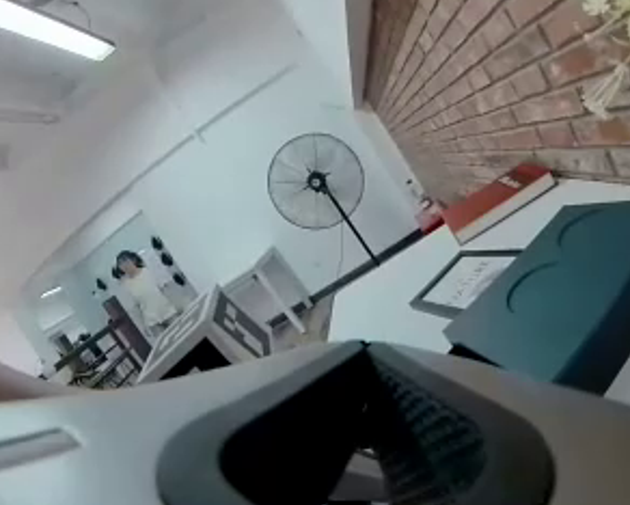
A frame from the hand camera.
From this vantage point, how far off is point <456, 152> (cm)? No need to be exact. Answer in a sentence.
The range from the camera to point <456, 152> is 120 cm.
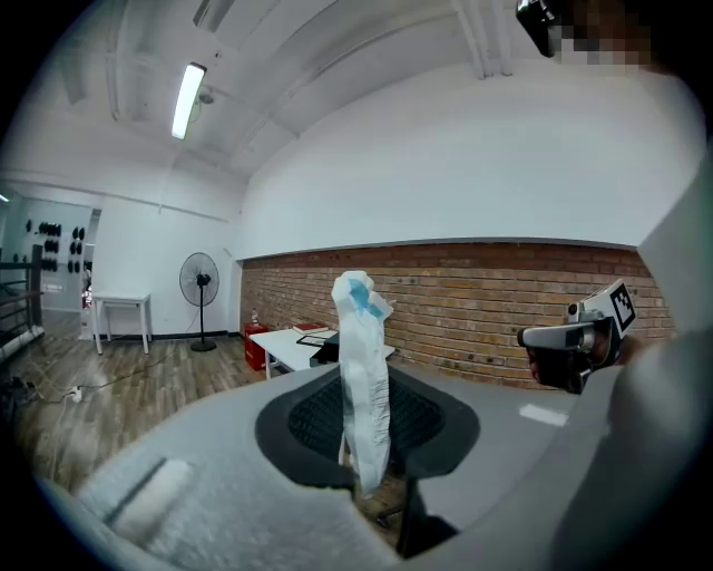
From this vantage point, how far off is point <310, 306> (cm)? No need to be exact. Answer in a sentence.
The range from the camera to point <310, 306> is 159 cm.
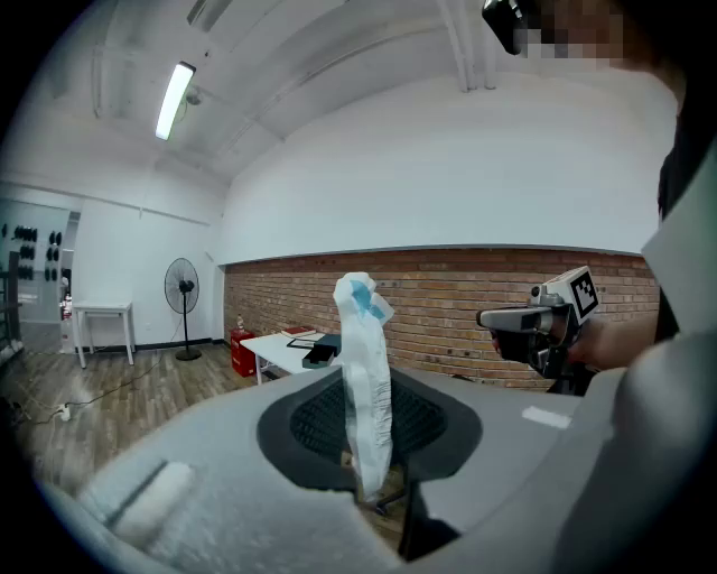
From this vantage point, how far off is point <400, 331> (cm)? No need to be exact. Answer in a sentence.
The range from the camera to point <400, 331> is 112 cm.
